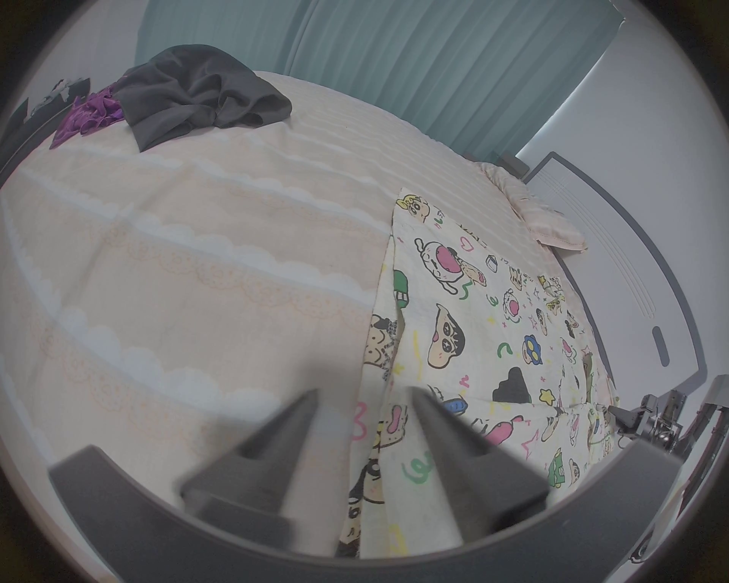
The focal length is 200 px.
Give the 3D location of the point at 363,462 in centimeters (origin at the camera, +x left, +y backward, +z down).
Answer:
(0.0, -7.5, 8.1)

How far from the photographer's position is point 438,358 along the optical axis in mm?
122

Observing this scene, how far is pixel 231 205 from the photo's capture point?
0.120 metres

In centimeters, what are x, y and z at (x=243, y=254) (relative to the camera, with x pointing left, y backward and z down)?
(7.3, -10.7, -2.2)

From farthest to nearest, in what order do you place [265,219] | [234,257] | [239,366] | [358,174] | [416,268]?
[358,174]
[416,268]
[265,219]
[234,257]
[239,366]

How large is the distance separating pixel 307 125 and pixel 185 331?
357 mm

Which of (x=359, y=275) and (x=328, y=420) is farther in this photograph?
(x=359, y=275)

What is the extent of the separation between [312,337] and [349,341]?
2.1 cm

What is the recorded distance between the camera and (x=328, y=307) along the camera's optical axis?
0.114m

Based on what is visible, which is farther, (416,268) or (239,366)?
(416,268)

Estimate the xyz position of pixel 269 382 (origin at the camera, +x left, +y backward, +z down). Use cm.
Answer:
(4.3, -8.1, 4.2)

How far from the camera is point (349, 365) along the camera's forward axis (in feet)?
0.332

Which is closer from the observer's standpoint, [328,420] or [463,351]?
[328,420]

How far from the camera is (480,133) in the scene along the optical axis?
1.074 meters

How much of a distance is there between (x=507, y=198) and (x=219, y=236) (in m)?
1.052

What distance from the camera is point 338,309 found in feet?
0.380

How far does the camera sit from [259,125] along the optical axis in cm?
19.7

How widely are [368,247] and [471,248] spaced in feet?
0.541

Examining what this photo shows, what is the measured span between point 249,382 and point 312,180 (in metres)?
0.178

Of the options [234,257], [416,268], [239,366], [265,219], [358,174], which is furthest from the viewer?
[358,174]

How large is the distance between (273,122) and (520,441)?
0.430m

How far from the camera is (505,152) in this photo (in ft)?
3.734

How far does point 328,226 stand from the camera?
0.487 feet
